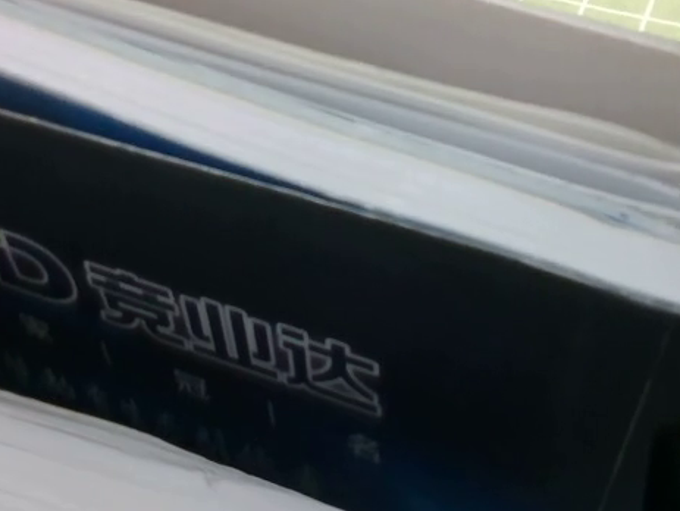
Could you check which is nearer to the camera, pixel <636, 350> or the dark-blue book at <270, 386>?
pixel <636, 350>

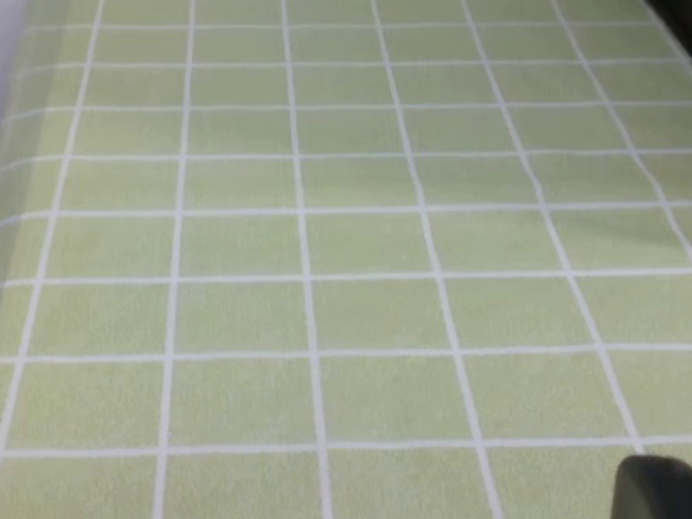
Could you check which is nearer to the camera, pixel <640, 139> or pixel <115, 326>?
pixel <115, 326>

